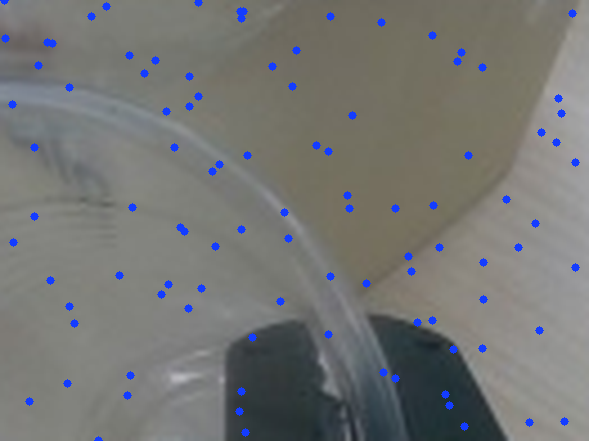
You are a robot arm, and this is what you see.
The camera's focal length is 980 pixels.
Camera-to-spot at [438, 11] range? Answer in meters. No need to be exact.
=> 0.20
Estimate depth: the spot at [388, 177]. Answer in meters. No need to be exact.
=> 0.24
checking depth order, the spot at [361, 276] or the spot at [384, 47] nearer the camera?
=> spot at [384, 47]
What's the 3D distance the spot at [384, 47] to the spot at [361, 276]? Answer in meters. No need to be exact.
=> 0.08
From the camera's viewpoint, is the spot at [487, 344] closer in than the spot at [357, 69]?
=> no
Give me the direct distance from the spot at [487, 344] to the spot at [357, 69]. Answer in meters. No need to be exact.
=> 0.10
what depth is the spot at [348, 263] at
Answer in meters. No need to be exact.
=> 0.25
